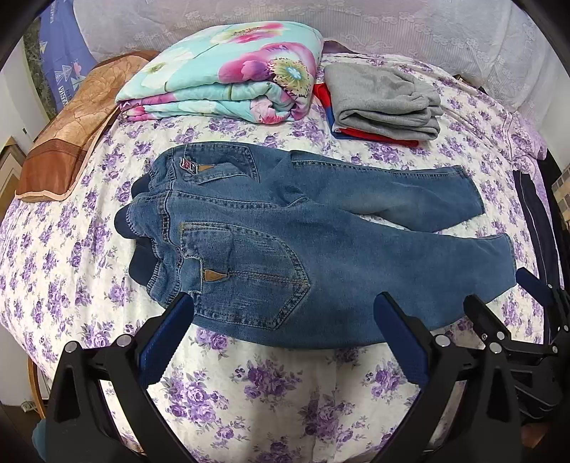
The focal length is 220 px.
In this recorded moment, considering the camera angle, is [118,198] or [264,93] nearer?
[118,198]

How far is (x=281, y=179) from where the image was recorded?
0.880 feet

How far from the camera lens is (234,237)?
19.7cm

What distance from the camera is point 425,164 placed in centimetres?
36.7

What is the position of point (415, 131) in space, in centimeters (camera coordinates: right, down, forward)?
(26.7, -20.8, 35.0)

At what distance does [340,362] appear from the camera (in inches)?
8.31

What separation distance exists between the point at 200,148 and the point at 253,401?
1.124ft

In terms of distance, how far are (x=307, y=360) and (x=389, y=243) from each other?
0.18 m

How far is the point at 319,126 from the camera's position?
378 millimetres

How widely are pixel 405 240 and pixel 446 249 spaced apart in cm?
8.4

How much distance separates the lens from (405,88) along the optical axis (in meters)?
0.32

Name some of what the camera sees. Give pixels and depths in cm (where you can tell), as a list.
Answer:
- folded floral quilt [228, 71]: 30.0 cm
- purple-flowered cover [267, 392]: 18.9 cm
- brown pillow [68, 125]

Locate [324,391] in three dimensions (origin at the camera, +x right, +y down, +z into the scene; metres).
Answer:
(0.044, 0.173, 0.193)

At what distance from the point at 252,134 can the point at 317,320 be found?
316mm

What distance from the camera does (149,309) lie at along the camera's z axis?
8.71 inches

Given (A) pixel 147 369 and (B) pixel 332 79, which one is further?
(B) pixel 332 79

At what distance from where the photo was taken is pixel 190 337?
21.4 cm

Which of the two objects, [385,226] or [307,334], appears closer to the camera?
[307,334]
